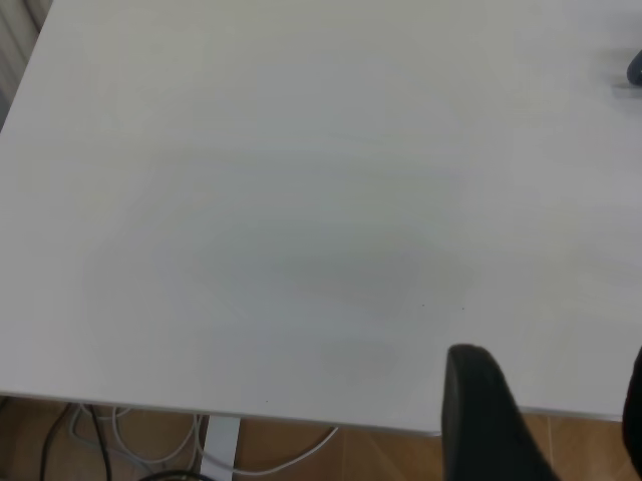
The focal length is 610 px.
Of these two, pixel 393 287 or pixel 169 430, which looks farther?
pixel 169 430

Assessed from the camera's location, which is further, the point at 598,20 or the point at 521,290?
the point at 598,20

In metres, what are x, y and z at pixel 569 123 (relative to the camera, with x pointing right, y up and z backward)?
(0.222, 0.114, -0.569)

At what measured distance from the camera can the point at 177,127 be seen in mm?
564

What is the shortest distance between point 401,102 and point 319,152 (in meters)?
0.096

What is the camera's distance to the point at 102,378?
45.4cm

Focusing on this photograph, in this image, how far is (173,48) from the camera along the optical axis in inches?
23.90

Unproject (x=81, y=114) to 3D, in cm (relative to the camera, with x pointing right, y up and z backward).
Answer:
(-22.6, 12.3, -56.9)

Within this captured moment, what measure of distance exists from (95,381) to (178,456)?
761 mm

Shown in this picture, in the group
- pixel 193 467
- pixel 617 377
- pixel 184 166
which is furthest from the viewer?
pixel 193 467

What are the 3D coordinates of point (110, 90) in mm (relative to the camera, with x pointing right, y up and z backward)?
(-204, 148, -583)

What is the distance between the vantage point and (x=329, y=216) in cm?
52.1

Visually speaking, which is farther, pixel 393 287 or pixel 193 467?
pixel 193 467

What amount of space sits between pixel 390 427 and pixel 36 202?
0.348 m

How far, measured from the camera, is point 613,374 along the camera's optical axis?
1.473ft

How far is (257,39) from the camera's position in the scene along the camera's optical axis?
61.4 centimetres

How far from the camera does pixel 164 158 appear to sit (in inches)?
21.57

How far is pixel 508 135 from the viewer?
22.14 inches

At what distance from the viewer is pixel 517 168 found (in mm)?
545

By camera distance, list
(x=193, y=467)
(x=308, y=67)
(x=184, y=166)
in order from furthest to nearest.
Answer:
(x=193, y=467), (x=308, y=67), (x=184, y=166)

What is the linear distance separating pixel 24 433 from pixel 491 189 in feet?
3.402

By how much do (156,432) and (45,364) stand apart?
2.505ft

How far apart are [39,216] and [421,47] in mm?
387
